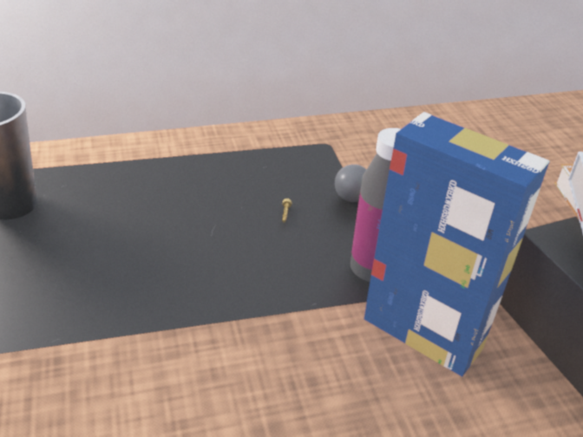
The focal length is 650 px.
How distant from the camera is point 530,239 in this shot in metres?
0.53

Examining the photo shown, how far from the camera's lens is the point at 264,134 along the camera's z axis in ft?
2.59

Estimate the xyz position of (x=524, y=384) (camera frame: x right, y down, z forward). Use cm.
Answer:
(18.4, 13.1, 51.5)

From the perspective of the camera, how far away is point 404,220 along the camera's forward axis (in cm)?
47.6

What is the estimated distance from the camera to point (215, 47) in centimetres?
100.7

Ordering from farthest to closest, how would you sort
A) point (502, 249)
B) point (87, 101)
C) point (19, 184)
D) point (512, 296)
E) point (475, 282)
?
1. point (87, 101)
2. point (19, 184)
3. point (512, 296)
4. point (475, 282)
5. point (502, 249)

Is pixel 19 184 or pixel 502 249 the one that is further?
pixel 19 184

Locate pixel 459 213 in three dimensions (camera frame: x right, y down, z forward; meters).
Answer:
(0.114, -0.003, 0.442)

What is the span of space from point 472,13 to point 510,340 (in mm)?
711

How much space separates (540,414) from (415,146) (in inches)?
9.09

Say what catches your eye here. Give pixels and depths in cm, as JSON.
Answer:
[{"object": "ball", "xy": [350, 182], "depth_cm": 66.5}, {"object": "box", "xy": [448, 237], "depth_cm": 45.7}]

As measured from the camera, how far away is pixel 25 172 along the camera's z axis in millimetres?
623

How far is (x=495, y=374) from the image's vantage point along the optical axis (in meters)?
0.52

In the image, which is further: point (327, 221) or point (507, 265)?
point (327, 221)

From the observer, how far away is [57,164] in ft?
2.36

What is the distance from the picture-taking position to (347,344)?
53.8 centimetres

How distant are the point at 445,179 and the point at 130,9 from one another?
2.175ft

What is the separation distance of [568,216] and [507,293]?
17.5cm
